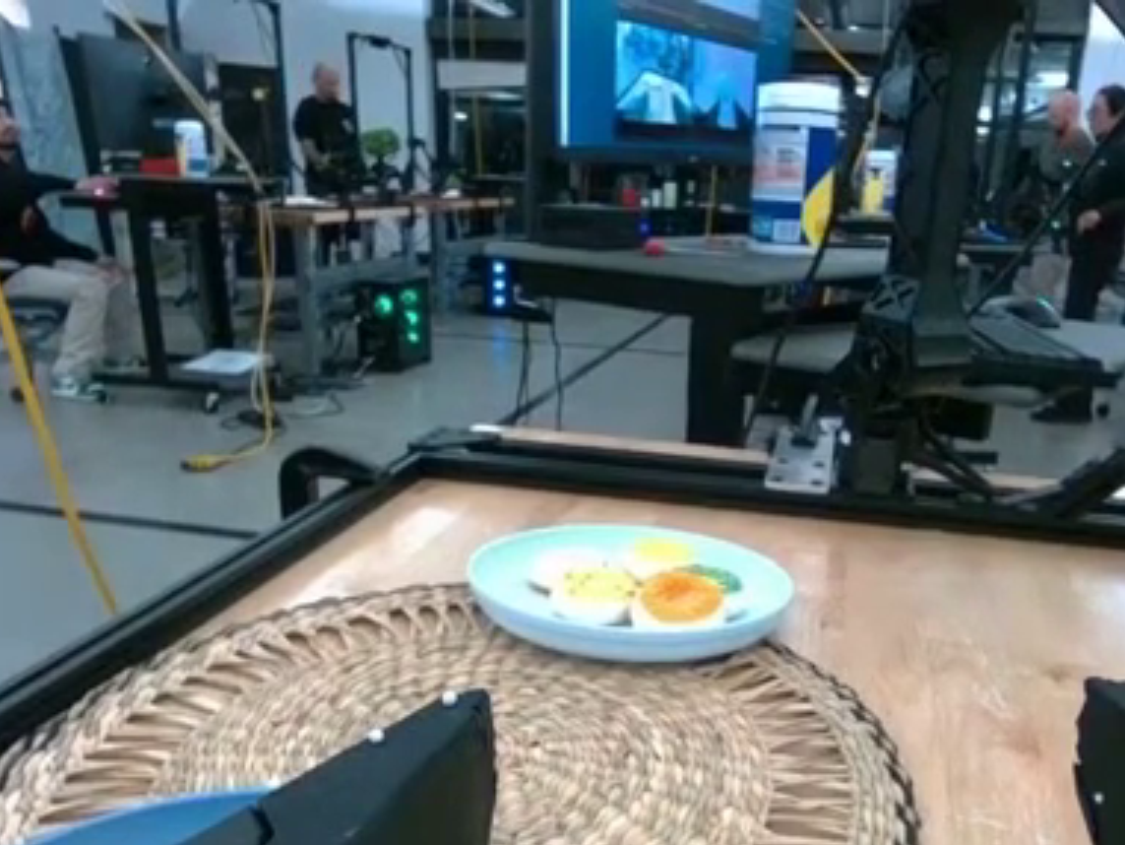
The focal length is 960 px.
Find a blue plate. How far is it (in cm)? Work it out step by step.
Location: (515, 604)
Edge pixels: (473, 593), (792, 593)
Apparent size = 792 - 473 = 319 px
Actual size ~ 17.3 cm
Distance = focal length * actual size / apparent size = 960 * 17.3 / 319 = 52.1 cm
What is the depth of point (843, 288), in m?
1.135
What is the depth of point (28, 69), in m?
4.006
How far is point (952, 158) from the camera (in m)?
0.648
